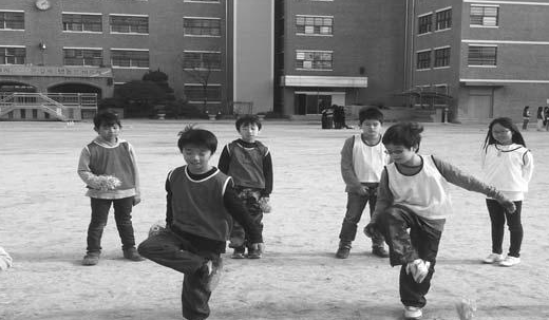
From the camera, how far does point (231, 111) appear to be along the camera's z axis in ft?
193

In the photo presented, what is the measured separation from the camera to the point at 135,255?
6935 millimetres

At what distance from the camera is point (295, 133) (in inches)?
1258

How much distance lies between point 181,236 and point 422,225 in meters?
1.80

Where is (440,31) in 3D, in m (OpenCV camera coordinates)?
(13.52, -10.48, 52.24)

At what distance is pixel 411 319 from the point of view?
491 centimetres

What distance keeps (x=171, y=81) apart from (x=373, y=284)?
5619 centimetres

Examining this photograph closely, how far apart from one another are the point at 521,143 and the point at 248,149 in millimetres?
2877

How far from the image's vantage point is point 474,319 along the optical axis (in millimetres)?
4903

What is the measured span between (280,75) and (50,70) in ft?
65.9

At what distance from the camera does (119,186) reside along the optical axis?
6772mm

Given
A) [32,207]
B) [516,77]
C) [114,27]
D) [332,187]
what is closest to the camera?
[32,207]

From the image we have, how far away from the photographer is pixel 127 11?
59.4 meters

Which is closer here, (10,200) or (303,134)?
(10,200)

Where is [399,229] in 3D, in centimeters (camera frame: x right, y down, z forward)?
(91, 51, 471)

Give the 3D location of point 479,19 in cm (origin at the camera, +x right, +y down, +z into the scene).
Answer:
(1572, -1076, 4900)

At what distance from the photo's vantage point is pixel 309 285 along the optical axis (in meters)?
5.90

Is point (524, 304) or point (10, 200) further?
point (10, 200)

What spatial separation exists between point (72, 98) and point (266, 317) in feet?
171

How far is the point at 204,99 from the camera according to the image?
59933 millimetres

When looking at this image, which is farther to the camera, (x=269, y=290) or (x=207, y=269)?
(x=269, y=290)

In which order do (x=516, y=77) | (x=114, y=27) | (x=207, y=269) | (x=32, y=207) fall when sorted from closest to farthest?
(x=207, y=269) < (x=32, y=207) < (x=516, y=77) < (x=114, y=27)

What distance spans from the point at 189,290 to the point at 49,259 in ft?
9.56
